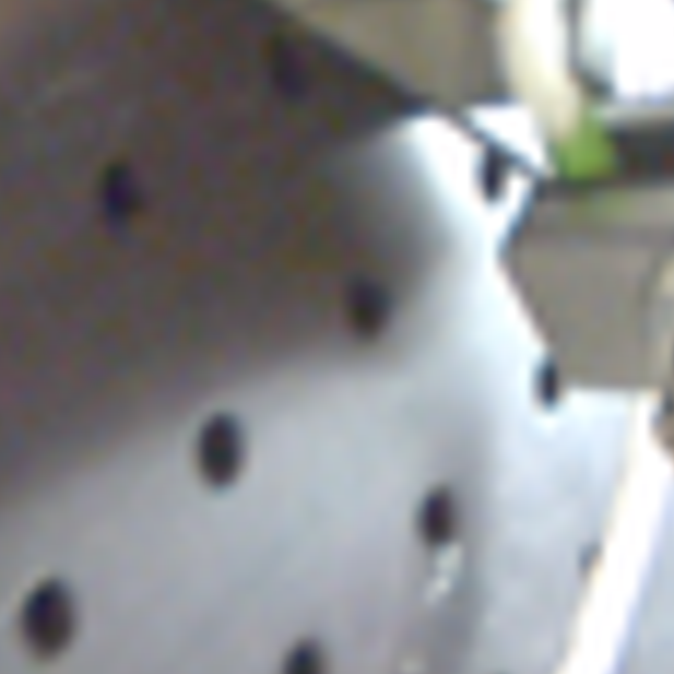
<question>Which is the closer of the two, the spot at column 656, row 76 or the spot at column 183, row 29?</question>
<answer>The spot at column 183, row 29</answer>
<question>Give the 3D distance separating the spot at column 65, row 360 and the spot at column 195, row 443. Answer in inches.</question>
<answer>0.7 inches</answer>
<question>Roughly how far is the spot at column 656, row 76 from the spot at column 5, row 644 in the actual scene (inches)?</question>
<answer>4.5 inches</answer>
<question>Report the depth value at the spot at column 5, row 644. Answer in inches.</question>
<answer>4.8 inches</answer>
